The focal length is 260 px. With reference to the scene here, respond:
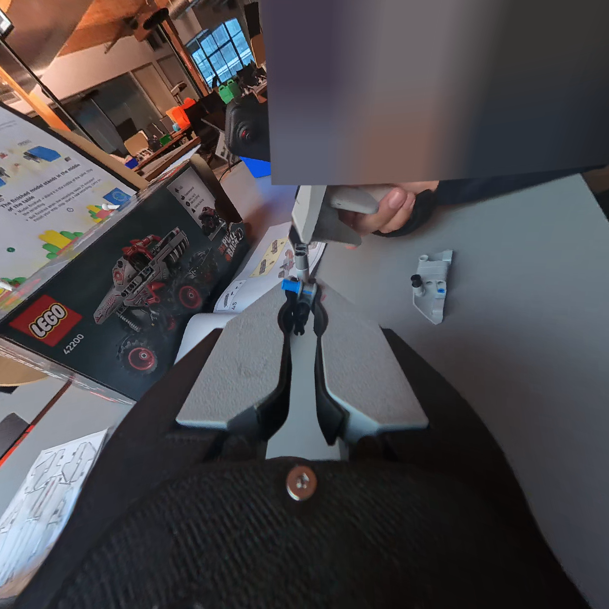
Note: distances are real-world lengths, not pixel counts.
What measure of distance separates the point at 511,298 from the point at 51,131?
0.614m

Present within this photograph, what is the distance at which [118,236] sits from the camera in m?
0.243

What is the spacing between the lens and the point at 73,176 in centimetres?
36.8

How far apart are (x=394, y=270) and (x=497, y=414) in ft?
0.467

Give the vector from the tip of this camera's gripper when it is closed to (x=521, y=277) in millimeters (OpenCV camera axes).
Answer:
(160, -5, 35)

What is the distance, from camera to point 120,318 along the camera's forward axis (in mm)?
238

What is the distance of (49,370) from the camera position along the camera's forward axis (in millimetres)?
226

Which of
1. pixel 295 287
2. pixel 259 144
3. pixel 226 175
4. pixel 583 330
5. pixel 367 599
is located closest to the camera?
pixel 367 599

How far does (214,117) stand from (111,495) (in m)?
3.959

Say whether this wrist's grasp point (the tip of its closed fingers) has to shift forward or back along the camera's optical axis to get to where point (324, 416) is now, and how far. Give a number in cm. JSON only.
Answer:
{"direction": "back", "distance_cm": 7.7}

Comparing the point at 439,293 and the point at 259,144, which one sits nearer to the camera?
the point at 439,293

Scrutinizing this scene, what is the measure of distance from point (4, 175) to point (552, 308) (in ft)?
1.918

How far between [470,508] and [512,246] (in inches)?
9.02

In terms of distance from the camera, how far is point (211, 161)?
3.676m

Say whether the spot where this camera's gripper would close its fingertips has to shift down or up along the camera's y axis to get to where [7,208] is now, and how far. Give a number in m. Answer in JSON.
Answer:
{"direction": "up", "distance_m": 0.102}

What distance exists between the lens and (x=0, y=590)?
0.659ft

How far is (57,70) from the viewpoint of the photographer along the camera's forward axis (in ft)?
14.309

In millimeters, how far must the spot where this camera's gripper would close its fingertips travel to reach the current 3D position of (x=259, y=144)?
172

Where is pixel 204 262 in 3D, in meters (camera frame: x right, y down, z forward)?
(-0.128, -0.054, 0.329)

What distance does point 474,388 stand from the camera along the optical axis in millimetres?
155

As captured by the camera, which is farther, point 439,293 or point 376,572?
point 439,293

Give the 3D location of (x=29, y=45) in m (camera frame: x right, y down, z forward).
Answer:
(-3.975, -3.745, 3.695)

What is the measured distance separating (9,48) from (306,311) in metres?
2.475

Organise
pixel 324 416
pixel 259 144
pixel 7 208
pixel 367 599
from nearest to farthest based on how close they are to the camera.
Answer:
pixel 367 599 → pixel 324 416 → pixel 259 144 → pixel 7 208

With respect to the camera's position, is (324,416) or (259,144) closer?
(324,416)

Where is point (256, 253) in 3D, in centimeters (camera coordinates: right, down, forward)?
(-7.4, -7.7, 39.0)

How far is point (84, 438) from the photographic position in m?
0.279
